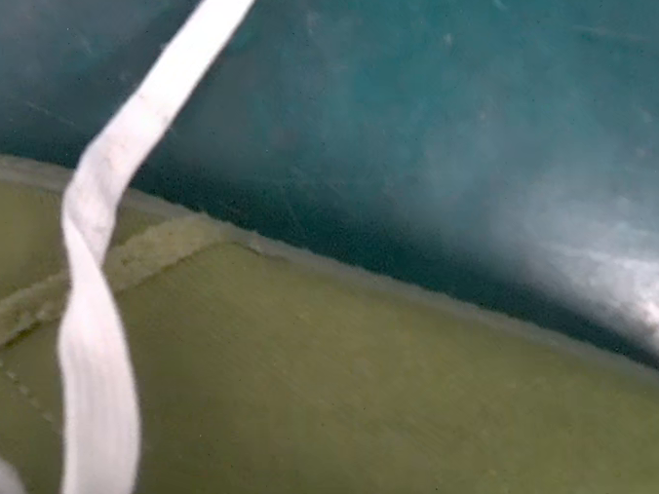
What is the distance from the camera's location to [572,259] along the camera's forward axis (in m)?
0.15

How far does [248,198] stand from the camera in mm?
141

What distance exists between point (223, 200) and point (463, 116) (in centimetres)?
5.0

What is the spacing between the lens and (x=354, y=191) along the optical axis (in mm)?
142

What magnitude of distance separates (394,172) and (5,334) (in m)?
0.08

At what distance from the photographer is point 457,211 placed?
14.4 cm

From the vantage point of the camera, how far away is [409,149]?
14.1 cm

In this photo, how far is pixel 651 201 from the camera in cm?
14.5

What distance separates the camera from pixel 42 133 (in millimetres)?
135

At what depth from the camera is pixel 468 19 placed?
13.6 centimetres

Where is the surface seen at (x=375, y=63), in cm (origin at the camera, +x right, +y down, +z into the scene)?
(0.8, -3.5, 13.7)

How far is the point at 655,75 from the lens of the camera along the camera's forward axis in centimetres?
14.0

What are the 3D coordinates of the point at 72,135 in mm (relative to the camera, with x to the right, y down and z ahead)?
(-57, -23, 135)

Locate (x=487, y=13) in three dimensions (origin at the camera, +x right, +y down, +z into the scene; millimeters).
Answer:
(29, -43, 136)

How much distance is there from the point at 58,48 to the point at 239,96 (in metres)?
0.04
